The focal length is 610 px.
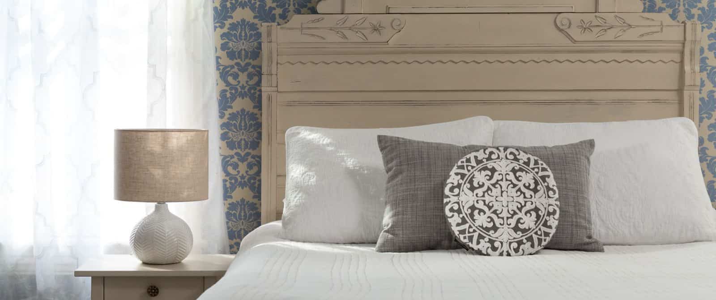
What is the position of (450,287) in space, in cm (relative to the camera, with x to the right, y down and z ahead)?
(19, 28, 124)

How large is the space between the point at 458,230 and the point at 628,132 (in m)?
0.75

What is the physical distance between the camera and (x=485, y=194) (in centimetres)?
167

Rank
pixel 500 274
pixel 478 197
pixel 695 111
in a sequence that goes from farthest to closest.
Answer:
pixel 695 111, pixel 478 197, pixel 500 274

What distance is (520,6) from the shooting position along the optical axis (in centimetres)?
241

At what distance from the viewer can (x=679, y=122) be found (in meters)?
2.04

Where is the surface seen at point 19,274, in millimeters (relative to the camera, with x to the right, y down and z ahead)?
(-1380, 508, 2494)

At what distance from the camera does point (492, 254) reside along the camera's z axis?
5.34ft

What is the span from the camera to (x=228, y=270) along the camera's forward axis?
5.27 ft

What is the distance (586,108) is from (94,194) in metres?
2.00

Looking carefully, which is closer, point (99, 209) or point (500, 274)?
point (500, 274)

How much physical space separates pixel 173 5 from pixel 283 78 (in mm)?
555

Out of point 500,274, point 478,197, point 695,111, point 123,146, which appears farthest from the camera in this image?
point 695,111

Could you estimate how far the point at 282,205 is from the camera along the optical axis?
2428mm

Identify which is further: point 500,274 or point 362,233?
point 362,233

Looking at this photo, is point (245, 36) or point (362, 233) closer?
point (362, 233)

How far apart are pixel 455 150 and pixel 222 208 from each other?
3.73 ft

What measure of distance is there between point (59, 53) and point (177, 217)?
0.94m

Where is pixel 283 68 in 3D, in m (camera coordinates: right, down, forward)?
(-0.29, -0.32, 2.42)

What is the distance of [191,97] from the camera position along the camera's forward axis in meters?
2.49

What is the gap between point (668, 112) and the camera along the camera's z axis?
238cm

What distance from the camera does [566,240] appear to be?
170 centimetres

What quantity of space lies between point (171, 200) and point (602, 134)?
55.9 inches
